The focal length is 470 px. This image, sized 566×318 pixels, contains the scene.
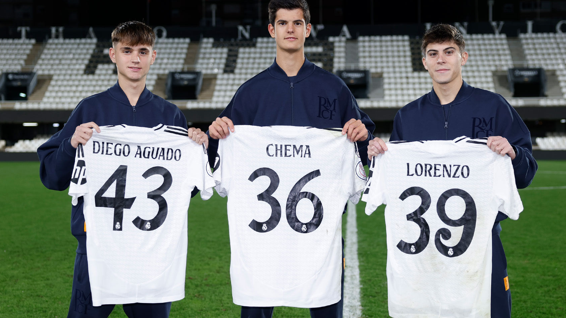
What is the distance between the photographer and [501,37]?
2720cm

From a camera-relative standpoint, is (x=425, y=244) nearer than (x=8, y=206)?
Yes

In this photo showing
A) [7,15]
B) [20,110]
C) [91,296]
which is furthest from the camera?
[7,15]

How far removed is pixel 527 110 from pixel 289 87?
22584 millimetres

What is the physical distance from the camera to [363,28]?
27.9 meters

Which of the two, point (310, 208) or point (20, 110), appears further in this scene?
point (20, 110)

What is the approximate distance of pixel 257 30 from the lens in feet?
91.6

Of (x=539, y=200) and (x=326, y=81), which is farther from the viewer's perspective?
(x=539, y=200)

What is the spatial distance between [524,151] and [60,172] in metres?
2.31

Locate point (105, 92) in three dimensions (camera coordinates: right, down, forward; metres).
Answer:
(-0.92, -0.35, 2.45)

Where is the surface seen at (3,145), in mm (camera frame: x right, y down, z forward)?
(-13792, -652, 23304)

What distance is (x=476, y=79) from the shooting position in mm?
24929

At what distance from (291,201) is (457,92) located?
41.2 inches

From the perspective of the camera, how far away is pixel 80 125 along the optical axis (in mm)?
2295

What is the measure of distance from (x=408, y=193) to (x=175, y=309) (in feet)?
6.91

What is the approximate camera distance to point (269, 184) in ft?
8.12

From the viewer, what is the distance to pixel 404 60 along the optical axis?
87.3ft

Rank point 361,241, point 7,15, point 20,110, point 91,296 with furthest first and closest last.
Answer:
point 7,15
point 20,110
point 361,241
point 91,296

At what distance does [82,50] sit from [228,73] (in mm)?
9183

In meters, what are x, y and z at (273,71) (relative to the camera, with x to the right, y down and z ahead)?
(-0.05, -0.48, 2.55)

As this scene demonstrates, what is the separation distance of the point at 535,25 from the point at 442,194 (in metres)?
29.6

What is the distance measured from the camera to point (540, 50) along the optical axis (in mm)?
26072

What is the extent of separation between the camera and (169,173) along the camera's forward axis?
2444mm
